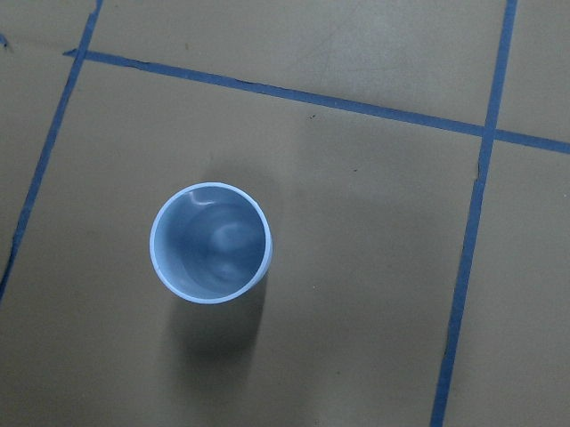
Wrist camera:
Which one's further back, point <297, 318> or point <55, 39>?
Point <55, 39>.
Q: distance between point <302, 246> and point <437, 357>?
About 146mm.
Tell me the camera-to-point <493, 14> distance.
About 388mm.
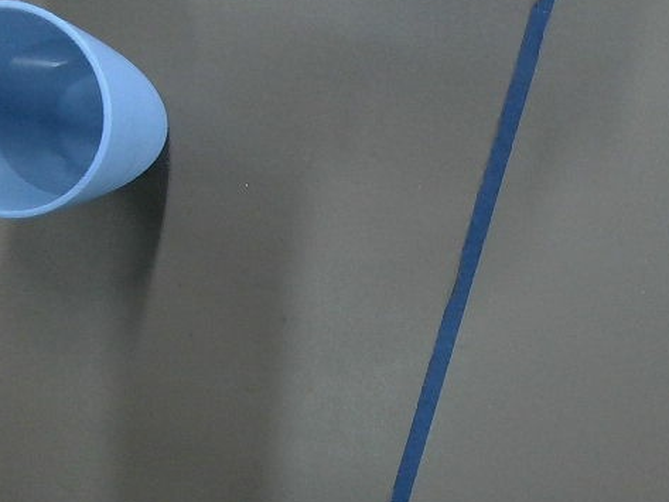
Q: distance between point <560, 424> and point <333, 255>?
About 152mm.
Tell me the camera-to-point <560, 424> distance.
About 349mm.
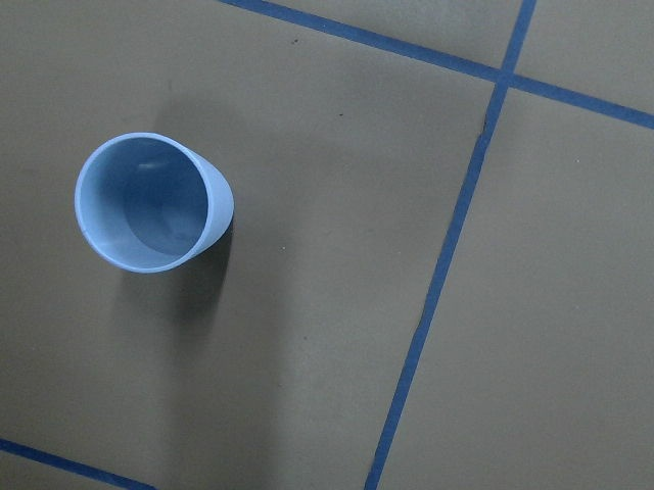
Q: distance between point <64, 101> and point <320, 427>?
About 324mm.
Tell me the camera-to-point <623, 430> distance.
About 372mm.
